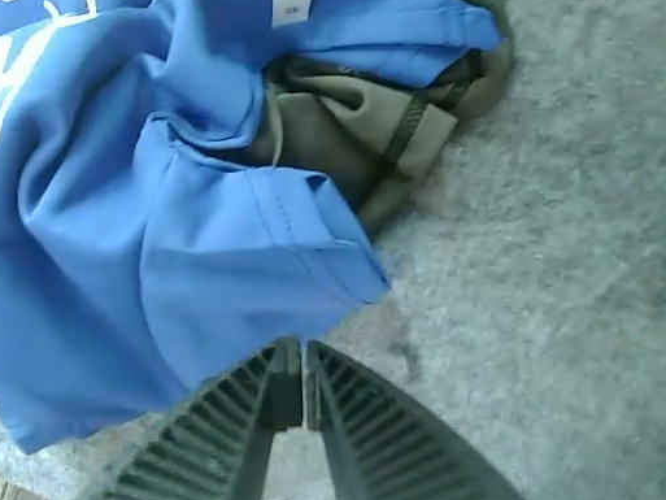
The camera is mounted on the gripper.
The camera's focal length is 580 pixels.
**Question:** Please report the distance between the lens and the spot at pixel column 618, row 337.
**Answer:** Somewhere near 0.237 m.

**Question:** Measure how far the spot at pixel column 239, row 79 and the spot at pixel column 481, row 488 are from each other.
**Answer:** About 0.144 m.

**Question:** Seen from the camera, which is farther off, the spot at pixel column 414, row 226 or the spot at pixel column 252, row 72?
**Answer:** The spot at pixel column 414, row 226 lies farther out.

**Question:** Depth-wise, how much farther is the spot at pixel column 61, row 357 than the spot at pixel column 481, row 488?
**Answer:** 0.116 m farther.

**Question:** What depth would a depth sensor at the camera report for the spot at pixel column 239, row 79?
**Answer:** Depth: 0.187 m.

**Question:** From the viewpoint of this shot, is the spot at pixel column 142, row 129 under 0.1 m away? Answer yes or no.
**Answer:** No

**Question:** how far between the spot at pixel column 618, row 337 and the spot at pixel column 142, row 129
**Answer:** My estimate is 0.197 m.

